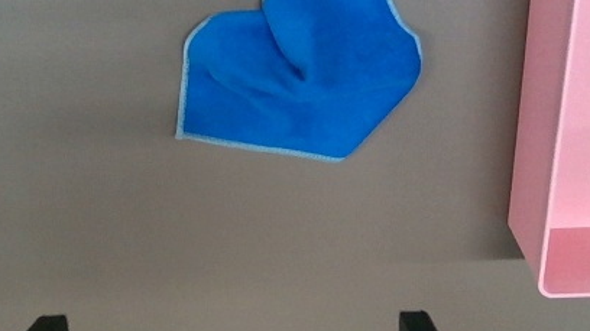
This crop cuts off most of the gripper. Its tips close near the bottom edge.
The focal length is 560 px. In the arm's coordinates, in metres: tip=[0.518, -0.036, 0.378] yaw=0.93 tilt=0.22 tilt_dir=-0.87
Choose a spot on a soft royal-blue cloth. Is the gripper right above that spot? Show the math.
Soft royal-blue cloth: pixel (297, 75)
Going straight down, the gripper lands at: (277, 54)
Offset right in the picture: about 0.018 m
Offset up in the picture: about -0.017 m
Picture right, in the arm's axes = (cos(yaw), sin(yaw)) = (cos(0.93), sin(0.93)) = (0.598, 0.802)
Picture up, in the arm's axes = (-sin(yaw), cos(yaw)) = (-0.802, 0.598)
Move = offset right * picture right + offset up * picture up = 0.018 * (0.598, 0.802) + (-0.017) * (-0.802, 0.598) = (0.024, 0.004) m
Goal = tip + move = (0.518, -0.036) + (0.024, 0.004) = (0.542, -0.032) m
Length of the move = sqrt(0.024^2 + 0.004^2) = 0.024 m
Lined up (within 0.02 m)? 0.024 >= 0.02, so no
